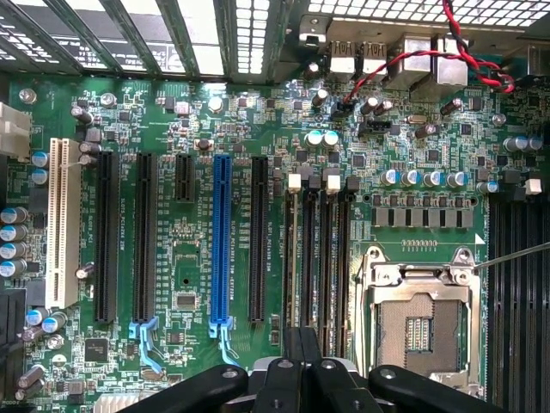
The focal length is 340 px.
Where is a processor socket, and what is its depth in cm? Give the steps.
Pixel: (422, 318)
Edge pixels: (354, 319), (479, 321)
Apparent size = √((479 - 354)² + (321 - 319)²) = 125 px
Real size ≈ 7.8 cm
Distance from the camera = focal length · real size / apparent size = 340 · 7.8 / 125 = 21.2 cm
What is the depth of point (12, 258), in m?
0.18
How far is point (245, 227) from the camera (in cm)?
19.4
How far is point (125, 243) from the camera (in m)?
0.19
